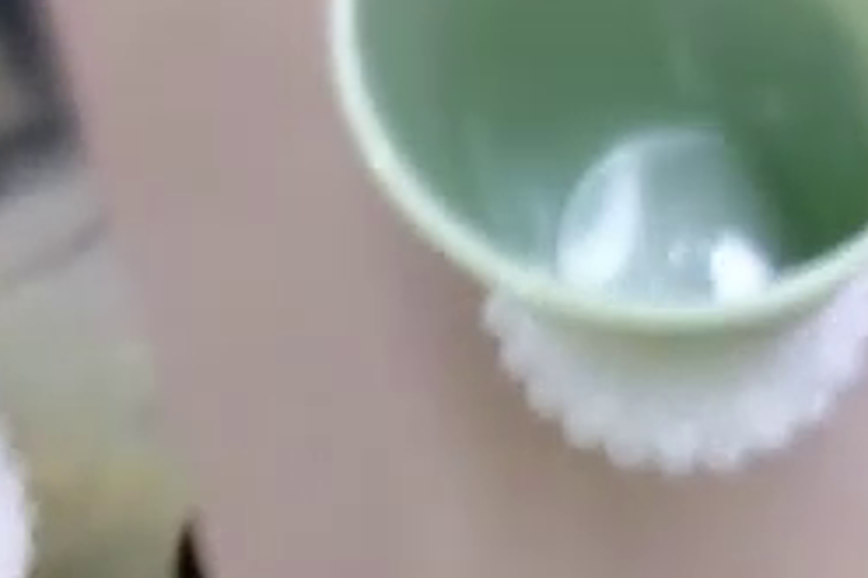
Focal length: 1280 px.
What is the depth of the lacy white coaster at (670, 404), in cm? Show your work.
Real size ≈ 8.2 cm
Opposite edges: (522, 386), (858, 370)
Size in pixels = √((858 - 522)² + (386 - 370)²) = 336 px
Distance from the camera = focal length × real size / size in pixels = 1280 × 8.2 / 336 = 31.2 cm
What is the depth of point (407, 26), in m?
0.179
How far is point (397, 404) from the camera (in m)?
0.320
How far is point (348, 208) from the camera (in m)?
0.325
